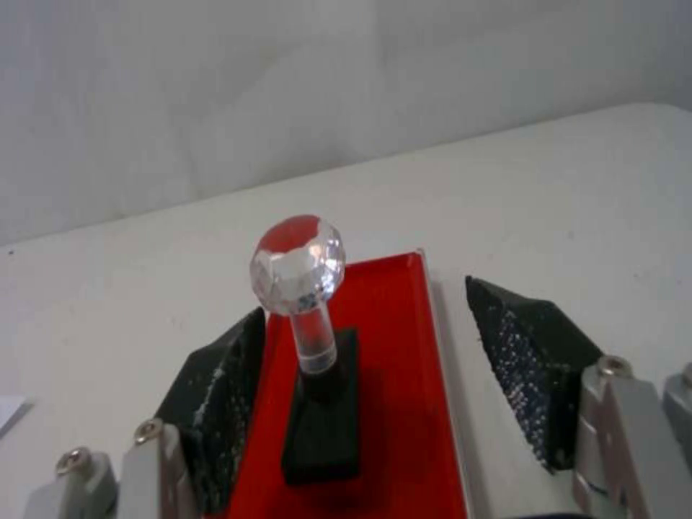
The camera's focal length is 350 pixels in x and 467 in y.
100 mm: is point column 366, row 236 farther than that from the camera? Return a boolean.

True

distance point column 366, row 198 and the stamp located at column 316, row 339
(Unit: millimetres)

213

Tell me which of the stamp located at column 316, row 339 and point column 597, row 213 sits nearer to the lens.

stamp located at column 316, row 339

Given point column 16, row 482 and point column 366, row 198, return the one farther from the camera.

point column 366, row 198

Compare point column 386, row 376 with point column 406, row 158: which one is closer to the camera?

point column 386, row 376

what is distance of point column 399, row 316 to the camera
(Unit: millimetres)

180

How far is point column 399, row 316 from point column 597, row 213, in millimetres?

160

